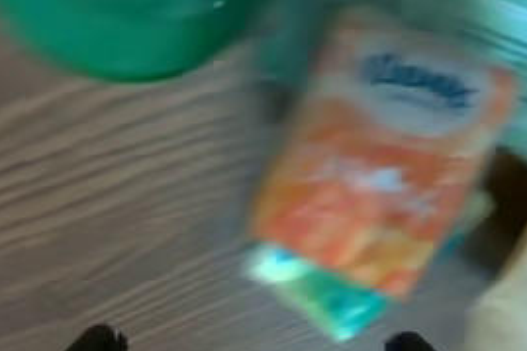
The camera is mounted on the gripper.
Query: Which side border of the image, left or right, has more space between it and the orange packet at (404, 108)?
Result: left
Query: Say the orange packet at (404, 108) is blown leftward. Does it drift toward the edge or the middle of the image?
Result: the middle
